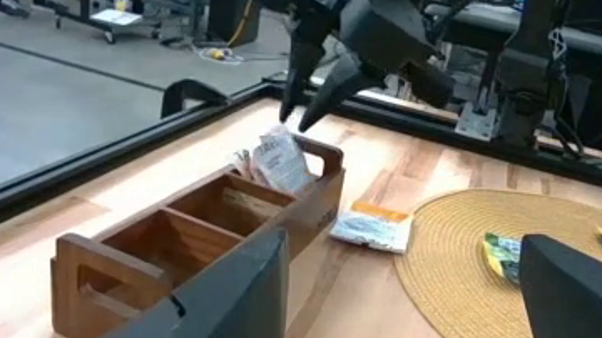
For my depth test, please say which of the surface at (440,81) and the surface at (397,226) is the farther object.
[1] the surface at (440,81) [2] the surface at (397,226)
[2] the surface at (397,226)
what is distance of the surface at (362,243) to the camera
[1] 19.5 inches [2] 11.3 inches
[1] 19.5 inches
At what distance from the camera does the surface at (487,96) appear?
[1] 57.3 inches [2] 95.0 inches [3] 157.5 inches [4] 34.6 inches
[4] 34.6 inches
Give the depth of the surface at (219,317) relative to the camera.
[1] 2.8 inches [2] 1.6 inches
[1] 2.8 inches
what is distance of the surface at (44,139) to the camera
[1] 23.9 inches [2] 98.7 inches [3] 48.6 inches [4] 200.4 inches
[2] 98.7 inches
